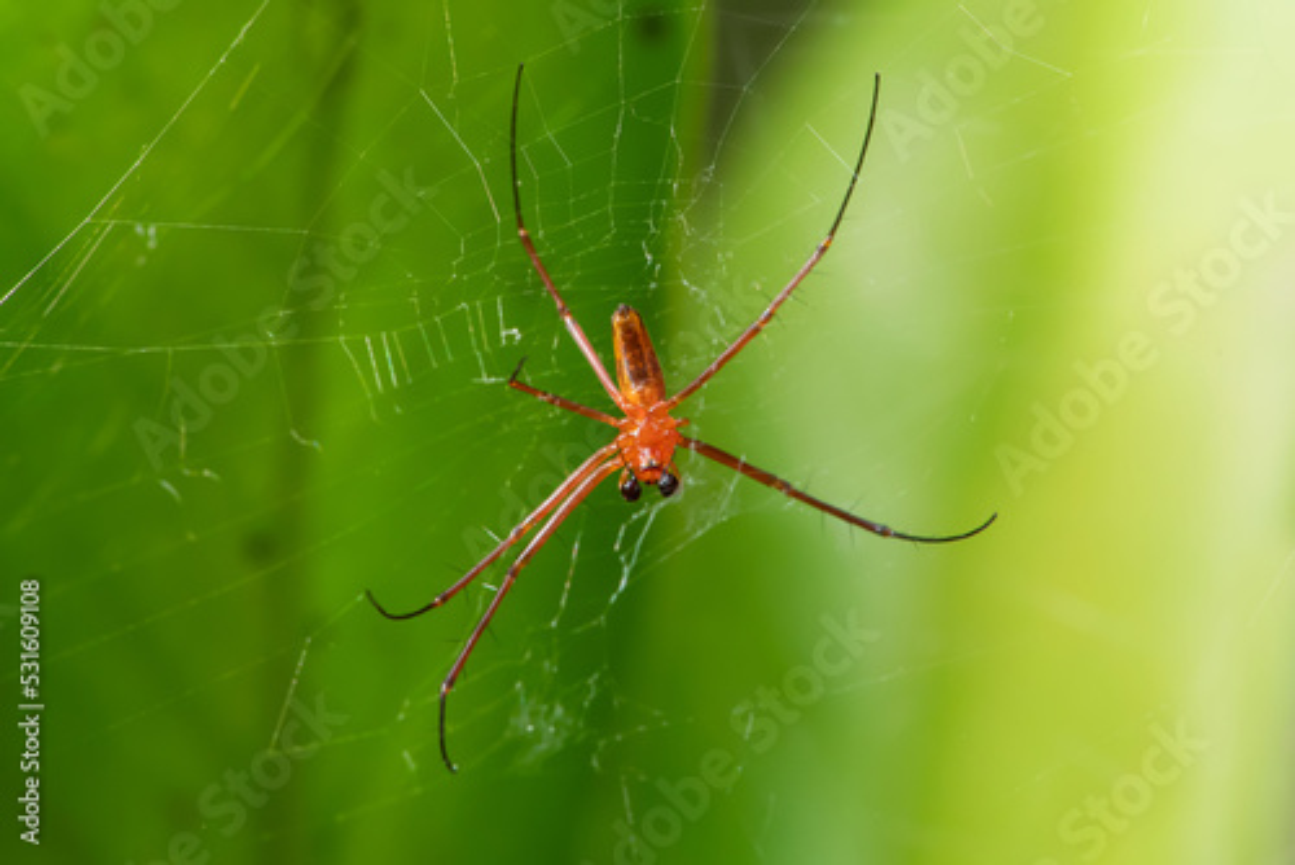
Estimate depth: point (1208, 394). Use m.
0.041 m
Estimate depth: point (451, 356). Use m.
0.042 m
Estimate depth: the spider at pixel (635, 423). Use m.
0.049 m
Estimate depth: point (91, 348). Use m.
0.039 m
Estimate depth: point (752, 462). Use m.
0.047 m
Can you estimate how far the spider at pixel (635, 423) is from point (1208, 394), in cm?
1.6 cm
